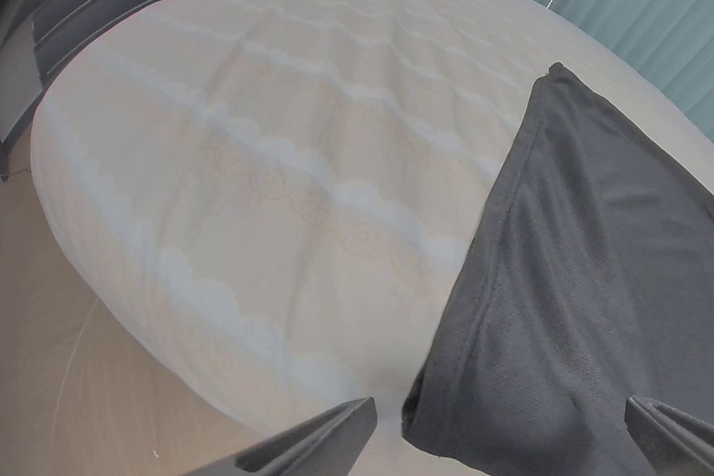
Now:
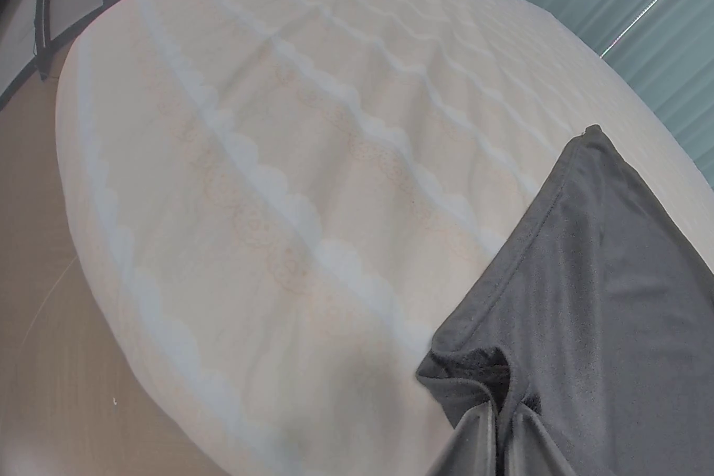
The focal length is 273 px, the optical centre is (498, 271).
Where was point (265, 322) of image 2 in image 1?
[300, 259]
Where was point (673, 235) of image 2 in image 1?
[654, 151]
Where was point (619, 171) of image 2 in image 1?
[589, 100]
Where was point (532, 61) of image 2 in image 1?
[483, 19]
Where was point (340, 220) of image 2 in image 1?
[350, 165]
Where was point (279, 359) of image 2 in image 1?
[320, 288]
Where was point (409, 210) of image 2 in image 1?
[409, 150]
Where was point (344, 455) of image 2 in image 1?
[401, 367]
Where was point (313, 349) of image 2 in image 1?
[351, 273]
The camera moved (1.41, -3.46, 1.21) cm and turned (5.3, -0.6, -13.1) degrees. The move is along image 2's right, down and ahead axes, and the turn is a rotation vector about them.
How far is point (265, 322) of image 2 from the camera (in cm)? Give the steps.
In image 1: (300, 259)
Lens distortion: too large to triangulate
Depth: about 8.7 cm
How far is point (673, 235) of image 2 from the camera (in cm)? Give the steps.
In image 1: (654, 151)
Lens distortion: too large to triangulate
Depth: about 34.6 cm
